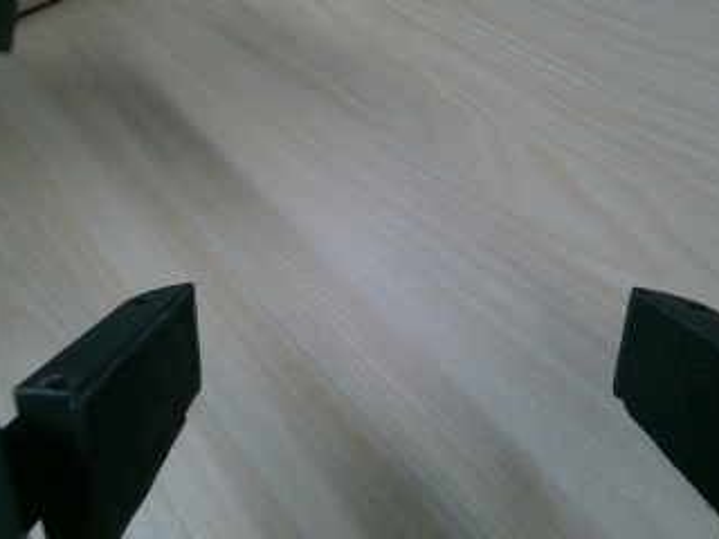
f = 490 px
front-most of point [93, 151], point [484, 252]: point [484, 252]
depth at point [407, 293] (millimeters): 161
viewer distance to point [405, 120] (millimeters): 206
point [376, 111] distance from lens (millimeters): 210
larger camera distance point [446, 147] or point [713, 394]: point [446, 147]
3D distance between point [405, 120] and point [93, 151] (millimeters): 137
